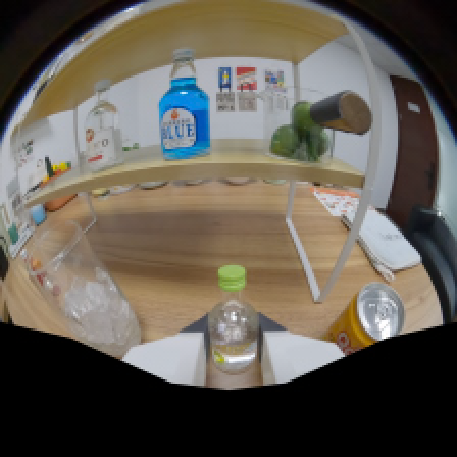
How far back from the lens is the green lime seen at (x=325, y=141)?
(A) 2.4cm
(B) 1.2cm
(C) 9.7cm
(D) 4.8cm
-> C
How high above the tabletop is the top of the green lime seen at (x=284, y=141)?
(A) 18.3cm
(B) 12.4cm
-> A
